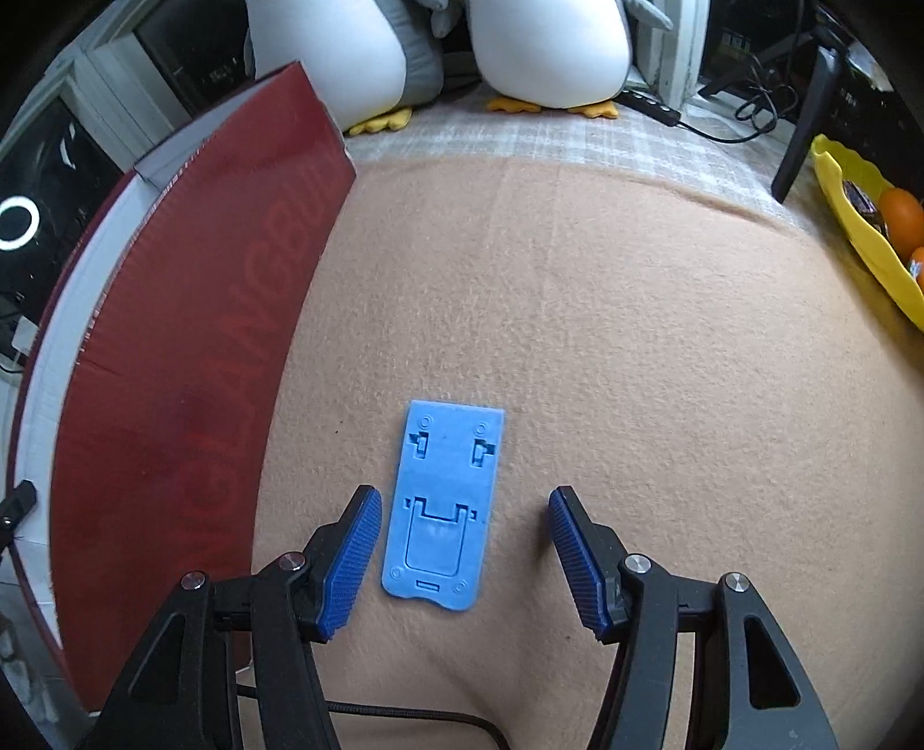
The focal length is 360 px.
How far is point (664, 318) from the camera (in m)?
0.143
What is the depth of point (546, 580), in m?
0.119
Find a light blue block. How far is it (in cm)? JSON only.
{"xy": [450, 443], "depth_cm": 13.3}
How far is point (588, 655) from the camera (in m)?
0.106
